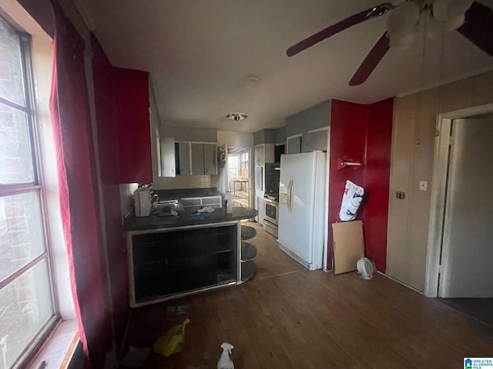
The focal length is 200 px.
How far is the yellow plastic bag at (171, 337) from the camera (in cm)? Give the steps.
Opposite edges: (153, 351), (189, 320)
True size ≈ 36.8 cm
Size in the image = √((189 − 153)² + (351 − 320)²) = 48 px
Depth = focal length × true size ÷ size in the image = 200 × 36.8 ÷ 48 = 153.3 cm
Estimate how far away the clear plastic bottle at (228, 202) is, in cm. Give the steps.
Opposite edges: (228, 191), (228, 213)
True size ≈ 28.1 cm
Size in the image = 213 − 191 = 22 px
Depth = focal length × true size ÷ size in the image = 200 × 28.1 ÷ 22 = 255.5 cm
